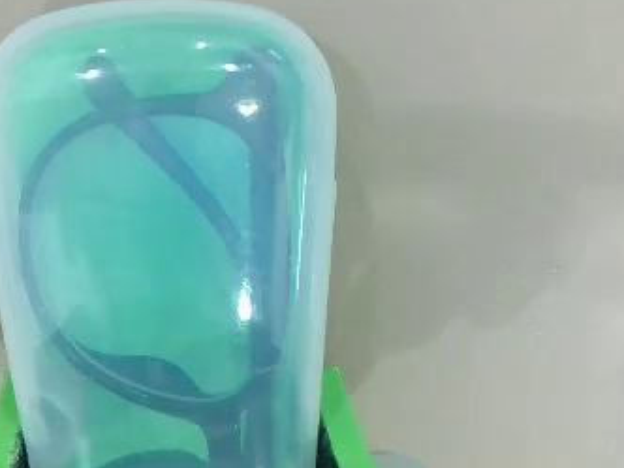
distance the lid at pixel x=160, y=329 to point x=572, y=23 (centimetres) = 11
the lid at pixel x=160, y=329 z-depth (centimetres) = 11
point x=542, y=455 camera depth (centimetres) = 19
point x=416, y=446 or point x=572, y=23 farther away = point x=416, y=446
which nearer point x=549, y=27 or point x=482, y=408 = point x=549, y=27
